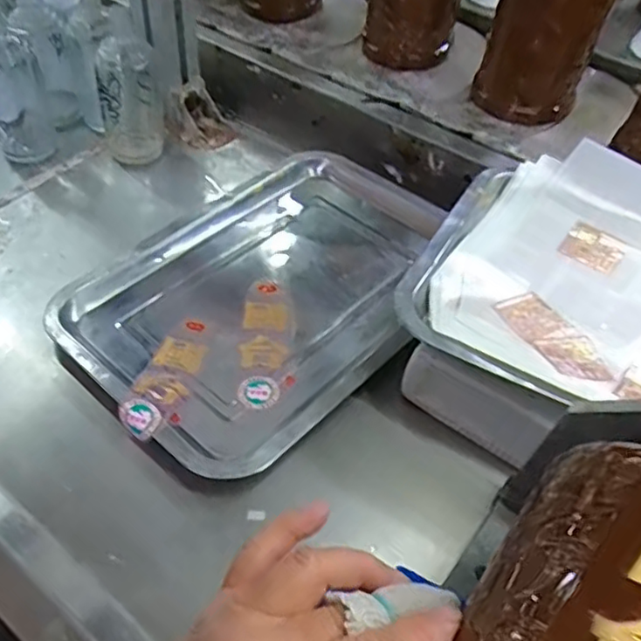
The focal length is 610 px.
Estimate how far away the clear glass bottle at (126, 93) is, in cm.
53.6
